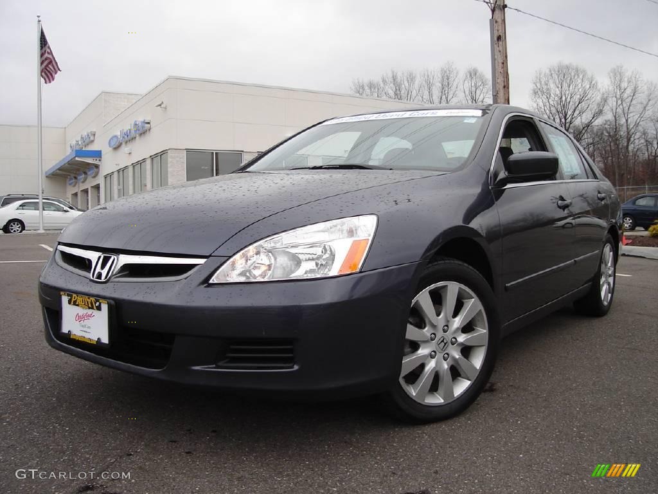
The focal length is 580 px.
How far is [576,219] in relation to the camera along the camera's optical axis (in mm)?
3660

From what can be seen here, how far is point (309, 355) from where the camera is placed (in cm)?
196

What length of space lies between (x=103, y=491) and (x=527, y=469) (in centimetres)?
142

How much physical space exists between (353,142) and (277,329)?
1751 millimetres

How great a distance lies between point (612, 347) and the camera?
3.69 metres

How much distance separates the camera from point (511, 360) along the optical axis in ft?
11.1

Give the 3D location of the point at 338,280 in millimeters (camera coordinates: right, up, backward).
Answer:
(32, -113, -1981)

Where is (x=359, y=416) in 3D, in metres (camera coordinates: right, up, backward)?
(0.13, -0.72, -2.46)

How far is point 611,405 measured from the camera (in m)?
2.66

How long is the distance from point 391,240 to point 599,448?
1.11 m

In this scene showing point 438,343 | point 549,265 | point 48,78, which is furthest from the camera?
point 48,78

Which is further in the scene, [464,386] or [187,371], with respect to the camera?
[464,386]

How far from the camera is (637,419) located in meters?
2.49

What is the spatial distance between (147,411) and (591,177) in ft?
11.7

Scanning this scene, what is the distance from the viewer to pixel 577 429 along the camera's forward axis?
238 centimetres

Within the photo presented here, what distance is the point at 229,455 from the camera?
2.10 meters

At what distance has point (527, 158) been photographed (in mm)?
2869

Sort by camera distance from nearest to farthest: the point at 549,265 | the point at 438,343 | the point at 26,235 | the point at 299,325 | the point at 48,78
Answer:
the point at 299,325
the point at 438,343
the point at 549,265
the point at 26,235
the point at 48,78

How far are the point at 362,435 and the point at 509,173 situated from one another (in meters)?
1.49

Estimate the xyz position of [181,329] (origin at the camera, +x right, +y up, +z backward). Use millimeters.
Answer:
(-499, -279, -1972)

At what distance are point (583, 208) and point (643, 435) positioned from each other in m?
1.84

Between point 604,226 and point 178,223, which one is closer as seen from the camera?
point 178,223
